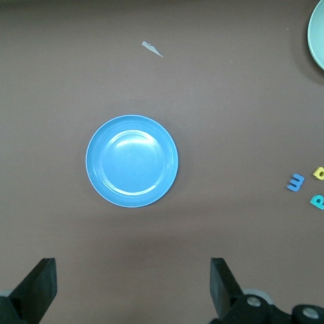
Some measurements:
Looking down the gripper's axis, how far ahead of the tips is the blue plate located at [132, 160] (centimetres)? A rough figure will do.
It's 42 centimetres.
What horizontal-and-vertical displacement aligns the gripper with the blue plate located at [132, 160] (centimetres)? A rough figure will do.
Move 3 centimetres to the left and 4 centimetres up to align with the blue plate located at [132, 160].
